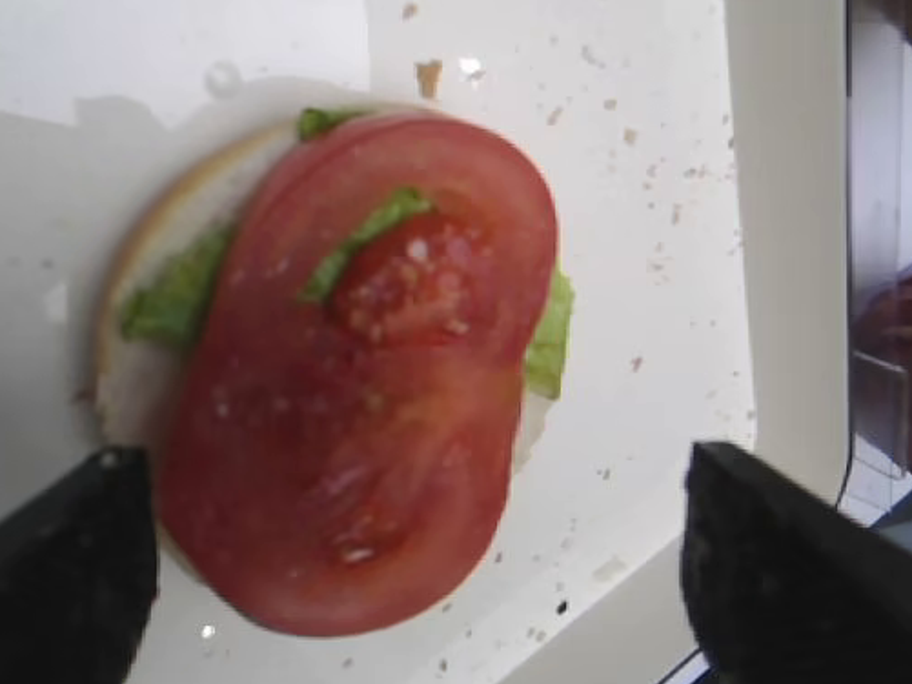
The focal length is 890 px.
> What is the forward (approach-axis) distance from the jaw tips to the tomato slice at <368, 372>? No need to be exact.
1 inch
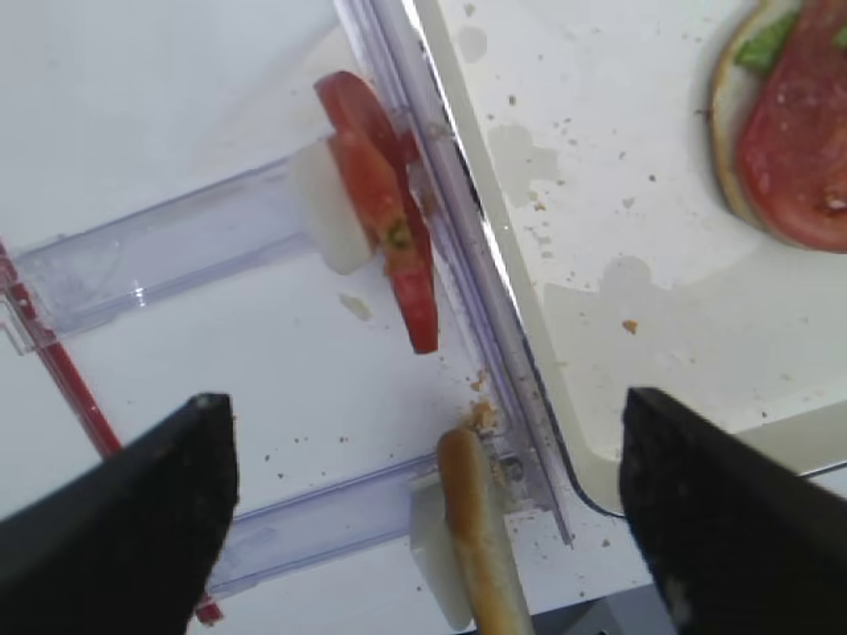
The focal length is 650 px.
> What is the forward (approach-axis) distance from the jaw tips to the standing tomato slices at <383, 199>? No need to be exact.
3 inches
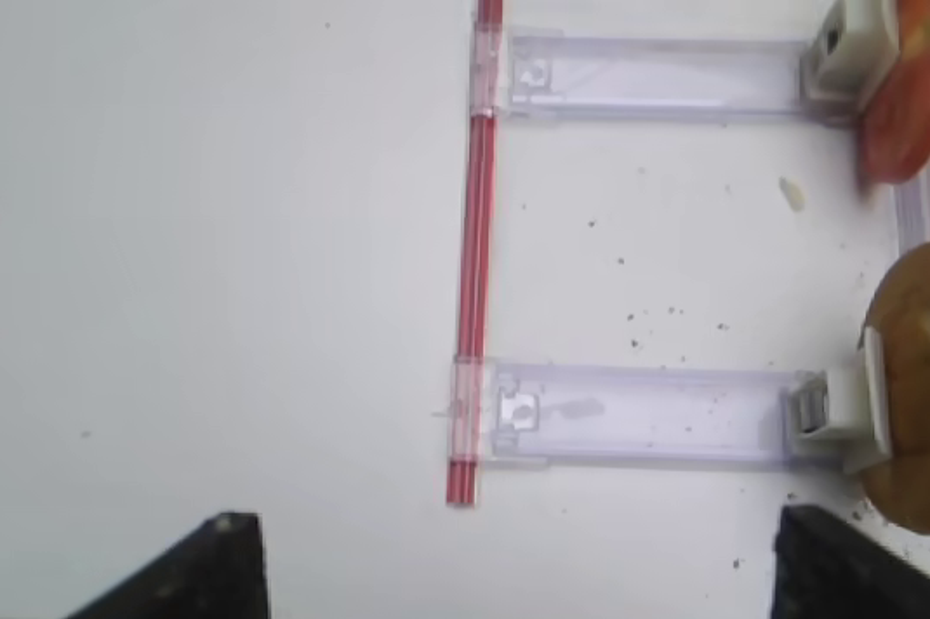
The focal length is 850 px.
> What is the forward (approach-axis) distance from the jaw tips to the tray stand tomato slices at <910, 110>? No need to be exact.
8 inches
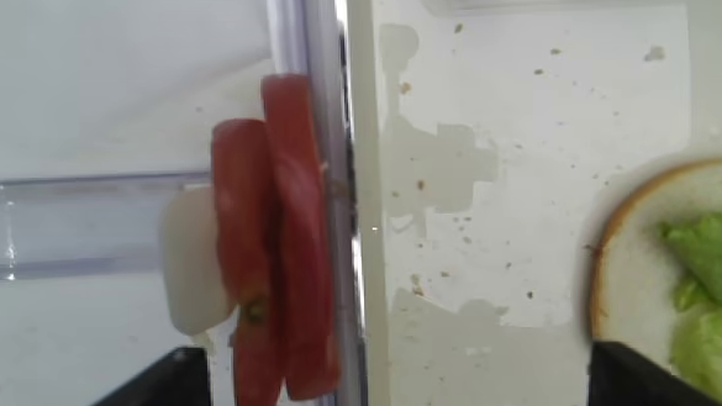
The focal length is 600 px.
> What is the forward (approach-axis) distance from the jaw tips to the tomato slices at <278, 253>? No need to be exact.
2 inches
